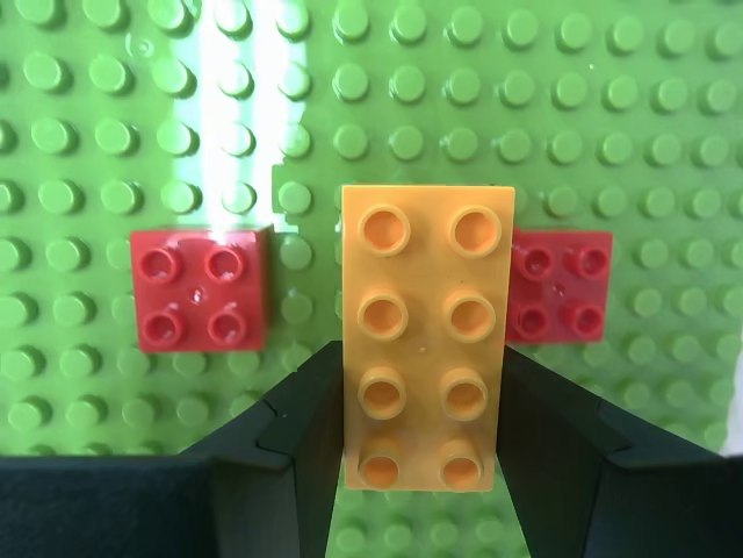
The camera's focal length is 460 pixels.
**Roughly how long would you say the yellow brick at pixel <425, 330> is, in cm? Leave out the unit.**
6.3

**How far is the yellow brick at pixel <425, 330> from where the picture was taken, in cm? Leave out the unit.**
8.9

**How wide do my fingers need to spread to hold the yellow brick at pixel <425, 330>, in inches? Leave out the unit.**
1.3

